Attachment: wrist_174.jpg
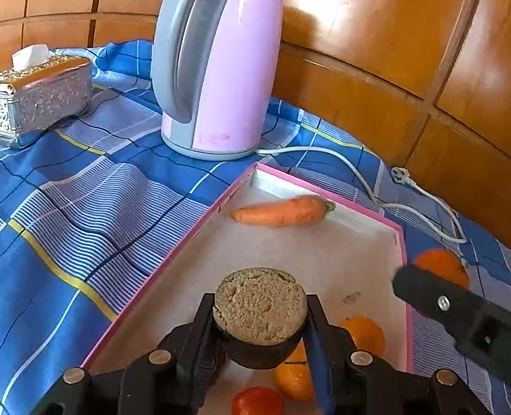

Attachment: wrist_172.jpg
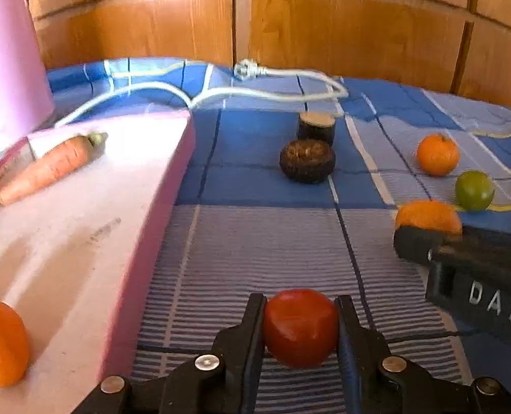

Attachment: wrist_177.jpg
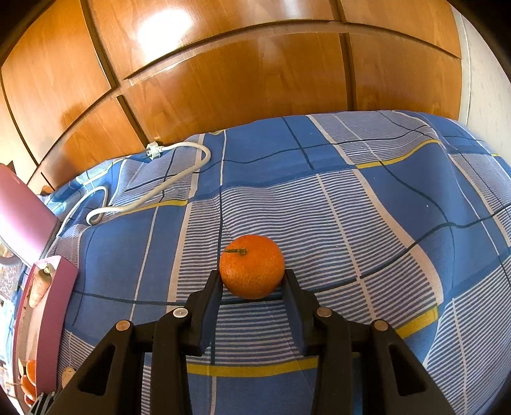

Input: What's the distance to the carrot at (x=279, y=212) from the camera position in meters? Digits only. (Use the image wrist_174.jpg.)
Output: 0.285
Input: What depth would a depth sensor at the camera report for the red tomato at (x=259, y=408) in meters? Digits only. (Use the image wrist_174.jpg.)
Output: 0.129
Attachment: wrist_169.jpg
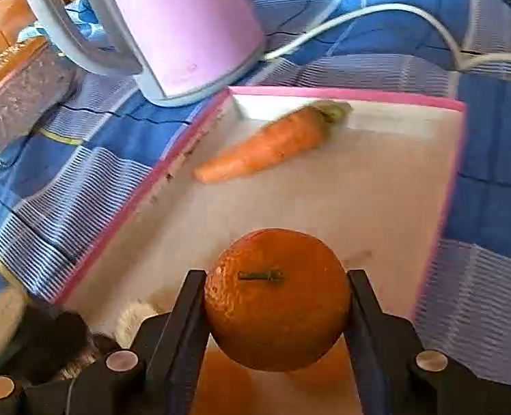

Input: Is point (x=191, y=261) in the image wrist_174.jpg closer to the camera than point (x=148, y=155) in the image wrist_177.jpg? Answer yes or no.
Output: Yes
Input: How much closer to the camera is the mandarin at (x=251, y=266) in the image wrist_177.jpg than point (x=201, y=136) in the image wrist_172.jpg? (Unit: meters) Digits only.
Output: 0.179
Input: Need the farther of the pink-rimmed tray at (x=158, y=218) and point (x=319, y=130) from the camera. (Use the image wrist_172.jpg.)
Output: point (x=319, y=130)
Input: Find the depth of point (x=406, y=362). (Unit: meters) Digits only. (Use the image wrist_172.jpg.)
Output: 0.070
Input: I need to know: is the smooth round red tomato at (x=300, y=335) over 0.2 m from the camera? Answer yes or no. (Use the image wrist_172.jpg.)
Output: No
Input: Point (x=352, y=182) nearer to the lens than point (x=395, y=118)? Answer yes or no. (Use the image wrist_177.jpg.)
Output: Yes
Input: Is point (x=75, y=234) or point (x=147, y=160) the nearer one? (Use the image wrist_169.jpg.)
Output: point (x=75, y=234)
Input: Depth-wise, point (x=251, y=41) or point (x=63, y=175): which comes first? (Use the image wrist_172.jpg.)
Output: point (x=63, y=175)
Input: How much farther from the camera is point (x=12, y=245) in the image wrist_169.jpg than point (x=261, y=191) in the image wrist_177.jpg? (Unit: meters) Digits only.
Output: 0.150
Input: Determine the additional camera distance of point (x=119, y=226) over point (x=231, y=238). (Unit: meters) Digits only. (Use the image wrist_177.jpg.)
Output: 0.040
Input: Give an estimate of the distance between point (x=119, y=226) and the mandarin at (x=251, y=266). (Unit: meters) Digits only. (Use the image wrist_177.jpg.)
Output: 0.182
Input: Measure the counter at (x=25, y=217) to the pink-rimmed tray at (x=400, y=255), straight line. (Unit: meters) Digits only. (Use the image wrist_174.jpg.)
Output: 0.377
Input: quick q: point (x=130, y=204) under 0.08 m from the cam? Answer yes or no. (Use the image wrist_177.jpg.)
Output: No
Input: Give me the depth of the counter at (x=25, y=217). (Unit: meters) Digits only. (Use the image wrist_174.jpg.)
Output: 0.205
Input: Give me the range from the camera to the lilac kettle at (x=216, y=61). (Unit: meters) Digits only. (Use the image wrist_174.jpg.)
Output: 0.293
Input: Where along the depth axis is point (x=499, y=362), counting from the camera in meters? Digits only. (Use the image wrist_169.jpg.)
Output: 0.164
